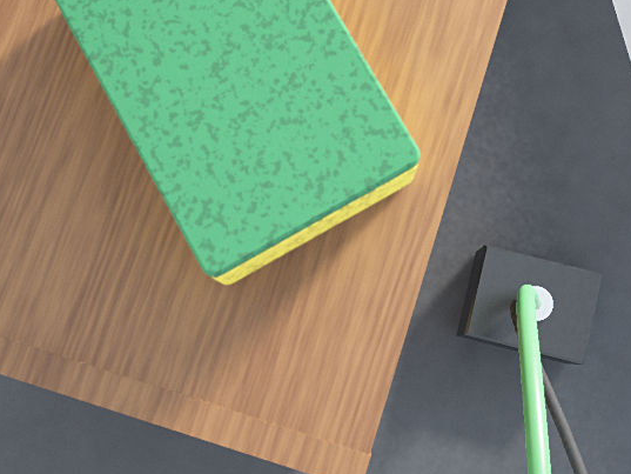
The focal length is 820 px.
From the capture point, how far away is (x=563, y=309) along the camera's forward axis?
61.9 cm

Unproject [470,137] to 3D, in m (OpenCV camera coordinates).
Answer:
(0.133, -0.086, 0.695)

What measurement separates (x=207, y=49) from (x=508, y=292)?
426 millimetres

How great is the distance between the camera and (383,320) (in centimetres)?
26.7

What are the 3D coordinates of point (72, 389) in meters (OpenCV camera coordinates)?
(-0.078, 0.049, 0.268)

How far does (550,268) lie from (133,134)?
0.448 metres

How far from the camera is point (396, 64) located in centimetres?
27.9

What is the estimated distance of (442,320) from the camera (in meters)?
0.673

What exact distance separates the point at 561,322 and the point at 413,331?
122 millimetres

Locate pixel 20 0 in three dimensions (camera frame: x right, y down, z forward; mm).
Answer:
(-102, -82, 288)

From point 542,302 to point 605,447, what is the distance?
141 millimetres

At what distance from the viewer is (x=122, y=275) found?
10.74 inches

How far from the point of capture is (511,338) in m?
0.618

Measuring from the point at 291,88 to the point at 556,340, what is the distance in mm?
433

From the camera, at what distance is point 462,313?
66.6 centimetres

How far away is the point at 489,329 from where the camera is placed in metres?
0.620

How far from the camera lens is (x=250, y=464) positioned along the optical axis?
2.177ft
